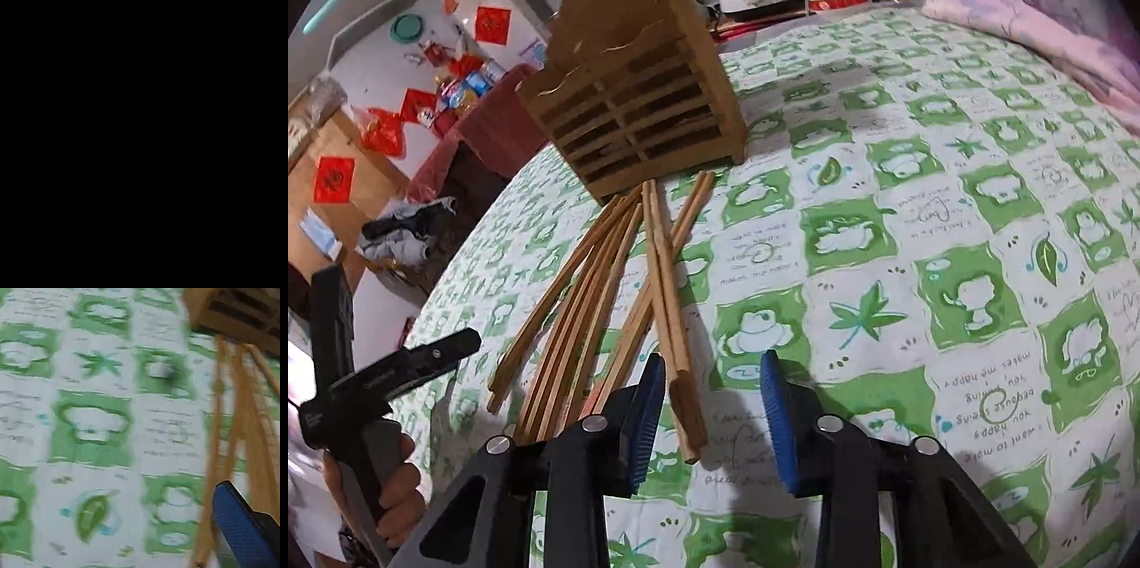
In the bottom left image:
Input: what is distance of the chopsticks at x=259, y=441 to the camera
In inches, please.
Output: about 7.6 in
Input: Which has more distance from the camera: the spot at x=216, y=355 or the spot at x=239, y=440?
Output: the spot at x=216, y=355
Input: Could you estimate how far the spot at x=146, y=474 is from the camera? In inches, please.
Output: about 5.8 in
Input: How far off is the spot at x=275, y=544 from whoever took this picture? In inches, please.
Output: about 3.0 in
Input: depth of the spot at x=109, y=378
In inches, please.
Output: about 6.7 in
Input: Estimate how far from the lens the spot at x=42, y=448 is. In inches, please.
Output: about 5.2 in
Input: Report the point-to-point distance between the spot at x=109, y=378 and the spot at x=216, y=355. In inches, please.
Output: about 4.1 in
Input: Say the depth of the spot at x=56, y=390. In inches, please.
Output: about 6.0 in
